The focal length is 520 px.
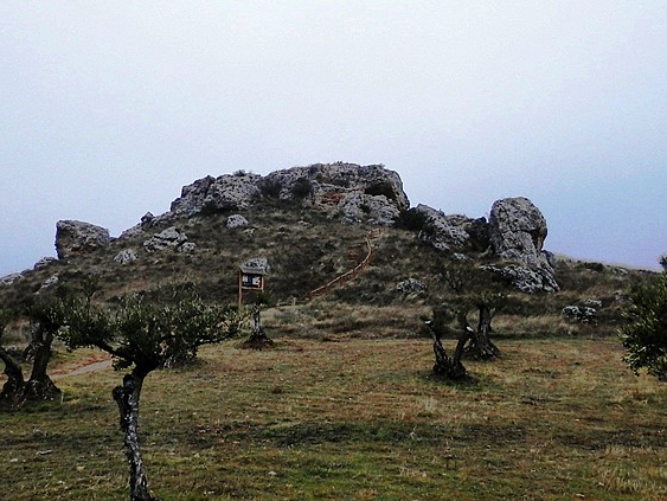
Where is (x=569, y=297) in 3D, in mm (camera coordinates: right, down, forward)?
(26458, 5351, 57214)

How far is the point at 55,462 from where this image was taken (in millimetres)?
16305

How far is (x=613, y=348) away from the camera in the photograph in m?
39.6

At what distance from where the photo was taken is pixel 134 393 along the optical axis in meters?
11.4

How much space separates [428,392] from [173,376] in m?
15.4

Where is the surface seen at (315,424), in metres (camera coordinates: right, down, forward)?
(-0.65, 6.68, 20.26)

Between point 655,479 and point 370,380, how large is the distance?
53.6 ft

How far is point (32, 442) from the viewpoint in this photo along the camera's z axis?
749 inches

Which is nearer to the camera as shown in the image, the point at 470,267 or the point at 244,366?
the point at 244,366

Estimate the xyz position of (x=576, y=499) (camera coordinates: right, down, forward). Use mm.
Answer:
(6005, 6137, 12865)

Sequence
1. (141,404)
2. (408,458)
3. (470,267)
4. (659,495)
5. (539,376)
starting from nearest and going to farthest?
1. (659,495)
2. (408,458)
3. (141,404)
4. (539,376)
5. (470,267)

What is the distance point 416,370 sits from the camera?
104 feet

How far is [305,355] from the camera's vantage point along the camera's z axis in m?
38.6

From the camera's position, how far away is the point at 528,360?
3507 centimetres

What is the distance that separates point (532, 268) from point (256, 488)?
59067 millimetres

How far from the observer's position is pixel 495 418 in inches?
832

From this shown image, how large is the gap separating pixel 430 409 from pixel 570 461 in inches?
284

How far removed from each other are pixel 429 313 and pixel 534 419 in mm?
32682

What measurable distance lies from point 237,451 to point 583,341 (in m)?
36.0

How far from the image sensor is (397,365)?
3361cm

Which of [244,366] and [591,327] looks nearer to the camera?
[244,366]

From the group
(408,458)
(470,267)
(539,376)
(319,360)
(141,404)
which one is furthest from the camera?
(470,267)
